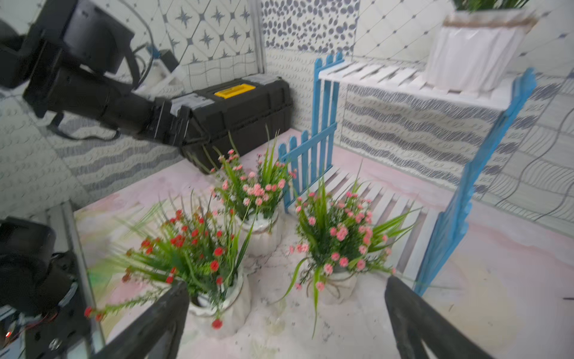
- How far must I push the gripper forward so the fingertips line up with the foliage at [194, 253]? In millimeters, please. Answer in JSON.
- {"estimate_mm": 126}
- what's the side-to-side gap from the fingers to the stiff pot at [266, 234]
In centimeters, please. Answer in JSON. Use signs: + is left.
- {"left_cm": 3.6}
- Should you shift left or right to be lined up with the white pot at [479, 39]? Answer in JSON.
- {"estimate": "right"}
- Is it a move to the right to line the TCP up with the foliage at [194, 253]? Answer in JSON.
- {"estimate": false}
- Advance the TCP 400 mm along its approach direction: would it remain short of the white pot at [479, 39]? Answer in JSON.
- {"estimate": false}
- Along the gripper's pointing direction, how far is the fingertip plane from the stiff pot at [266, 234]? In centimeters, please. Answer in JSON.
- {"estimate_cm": 22.8}
